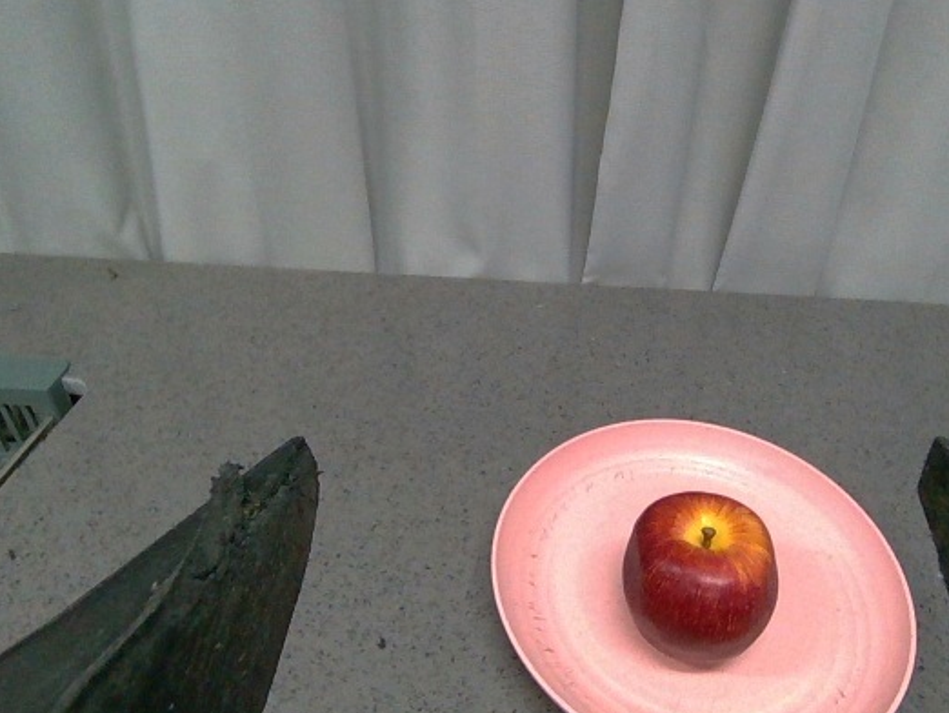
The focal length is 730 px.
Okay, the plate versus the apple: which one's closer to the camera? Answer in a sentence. Comparing how far the plate and the apple are from the camera, the nearer is the apple.
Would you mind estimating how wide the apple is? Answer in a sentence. Edge to edge, the apple spans 0.074 m.
